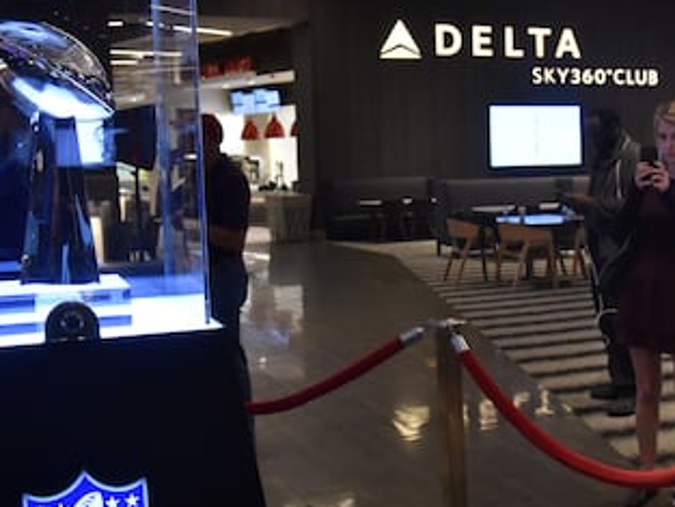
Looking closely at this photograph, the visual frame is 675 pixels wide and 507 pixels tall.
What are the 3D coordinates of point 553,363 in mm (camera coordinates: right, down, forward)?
(1419, 724, 6258)

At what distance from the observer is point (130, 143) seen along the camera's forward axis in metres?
2.12

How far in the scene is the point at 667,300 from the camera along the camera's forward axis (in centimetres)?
334

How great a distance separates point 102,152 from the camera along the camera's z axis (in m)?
2.08

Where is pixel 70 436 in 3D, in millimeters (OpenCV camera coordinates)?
(-494, 341, 1841)

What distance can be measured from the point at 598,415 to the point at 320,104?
1170 cm

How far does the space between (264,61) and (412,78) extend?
2.94 meters

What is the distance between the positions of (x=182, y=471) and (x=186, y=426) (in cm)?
9

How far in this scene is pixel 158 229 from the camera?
7.16 feet

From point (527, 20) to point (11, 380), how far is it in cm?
1600

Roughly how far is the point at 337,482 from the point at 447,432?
1.32 metres

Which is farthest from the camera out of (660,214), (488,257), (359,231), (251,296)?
(359,231)

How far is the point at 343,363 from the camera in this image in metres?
6.41

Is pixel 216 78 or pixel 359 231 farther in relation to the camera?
pixel 216 78

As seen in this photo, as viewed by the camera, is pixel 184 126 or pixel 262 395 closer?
pixel 184 126

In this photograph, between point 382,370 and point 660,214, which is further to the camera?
point 382,370

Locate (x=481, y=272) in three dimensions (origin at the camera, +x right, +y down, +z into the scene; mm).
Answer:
(1683, 226, 11152)

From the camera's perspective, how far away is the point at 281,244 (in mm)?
15641

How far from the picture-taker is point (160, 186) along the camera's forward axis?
7.11 ft

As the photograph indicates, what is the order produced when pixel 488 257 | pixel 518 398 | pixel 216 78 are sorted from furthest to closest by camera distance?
pixel 216 78
pixel 488 257
pixel 518 398

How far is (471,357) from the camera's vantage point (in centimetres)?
275

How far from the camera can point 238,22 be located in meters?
16.1

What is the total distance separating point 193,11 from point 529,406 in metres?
3.63
